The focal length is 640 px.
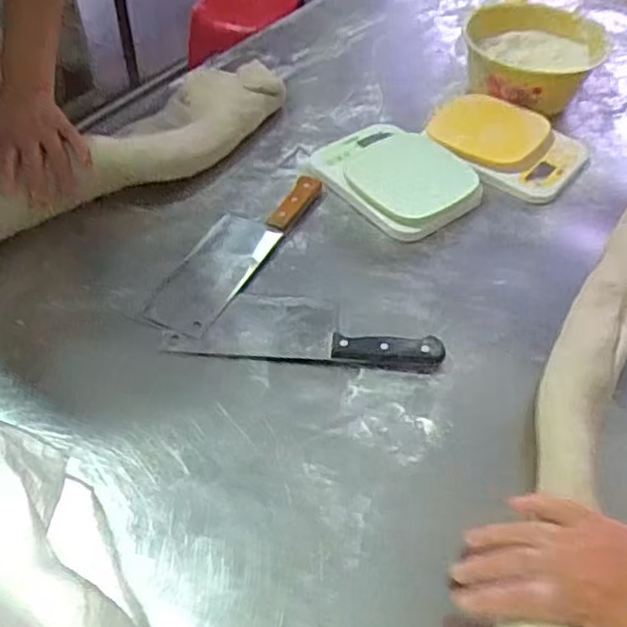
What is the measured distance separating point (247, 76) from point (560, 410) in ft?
2.113

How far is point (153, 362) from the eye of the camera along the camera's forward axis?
651mm

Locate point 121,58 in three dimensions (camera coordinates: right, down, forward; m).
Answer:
(-0.683, -0.907, 2.293)

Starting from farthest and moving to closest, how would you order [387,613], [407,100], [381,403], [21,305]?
[407,100]
[21,305]
[381,403]
[387,613]

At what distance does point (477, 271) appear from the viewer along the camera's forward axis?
0.729 metres

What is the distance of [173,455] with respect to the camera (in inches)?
22.61

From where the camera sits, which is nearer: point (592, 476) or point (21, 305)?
point (592, 476)

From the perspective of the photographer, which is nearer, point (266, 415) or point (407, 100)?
point (266, 415)

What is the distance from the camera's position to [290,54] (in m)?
1.054

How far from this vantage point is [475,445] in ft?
1.887

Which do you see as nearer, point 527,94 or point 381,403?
point 381,403

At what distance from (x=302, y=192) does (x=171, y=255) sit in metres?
0.177

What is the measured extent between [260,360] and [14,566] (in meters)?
0.309

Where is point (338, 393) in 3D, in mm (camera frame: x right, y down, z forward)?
(24, 77, 617)

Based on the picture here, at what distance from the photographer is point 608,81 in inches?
39.11

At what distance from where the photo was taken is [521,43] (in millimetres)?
977

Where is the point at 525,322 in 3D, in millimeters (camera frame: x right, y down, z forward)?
(223, 9, 679)

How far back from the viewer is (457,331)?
26.17 inches

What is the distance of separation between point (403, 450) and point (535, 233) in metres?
0.343

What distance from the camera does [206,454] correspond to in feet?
1.889

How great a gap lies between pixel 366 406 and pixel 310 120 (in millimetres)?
479

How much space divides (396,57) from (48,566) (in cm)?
93.2

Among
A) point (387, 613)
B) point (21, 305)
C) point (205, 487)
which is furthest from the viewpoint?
point (21, 305)
